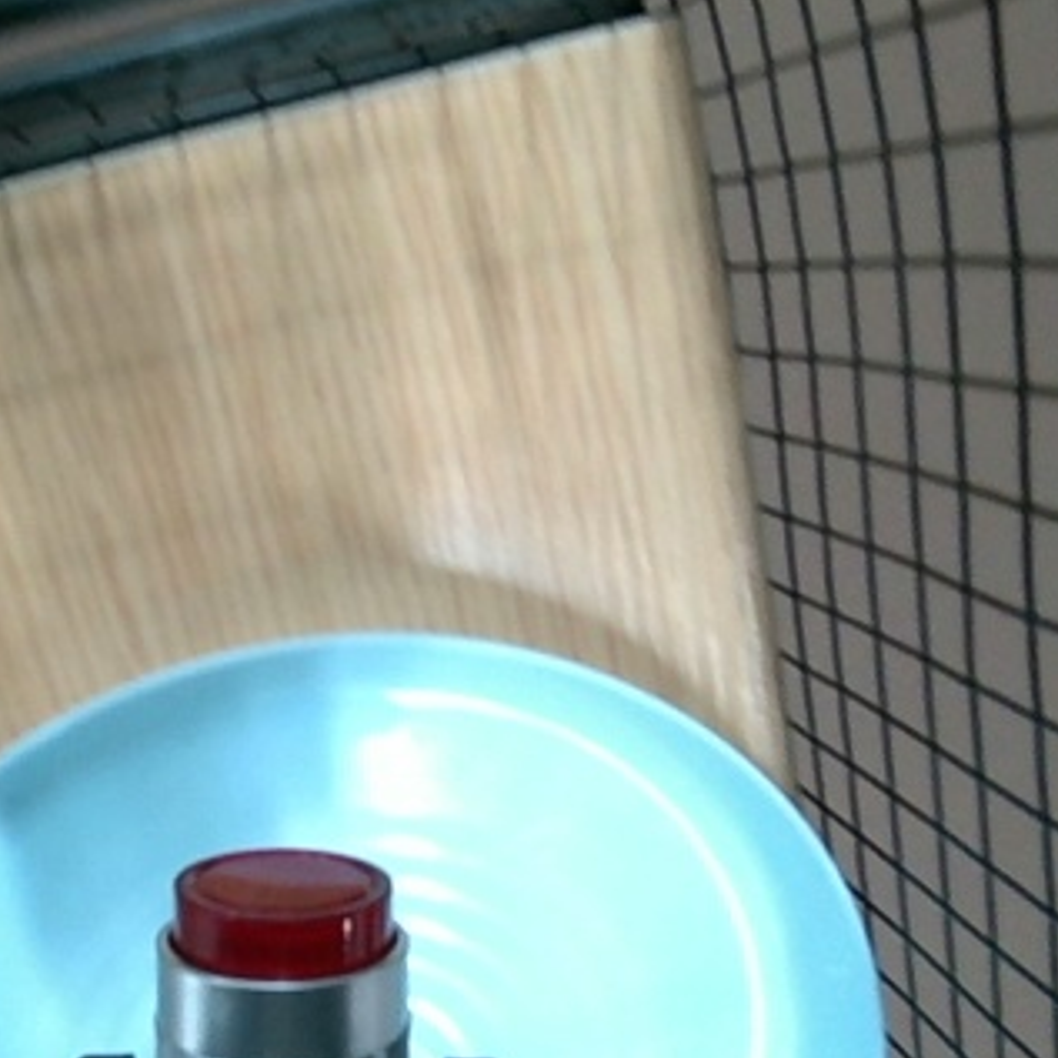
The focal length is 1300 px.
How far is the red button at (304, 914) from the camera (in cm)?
13.6
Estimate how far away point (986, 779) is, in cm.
39.0
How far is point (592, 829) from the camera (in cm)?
21.8
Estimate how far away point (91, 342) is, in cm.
18.8
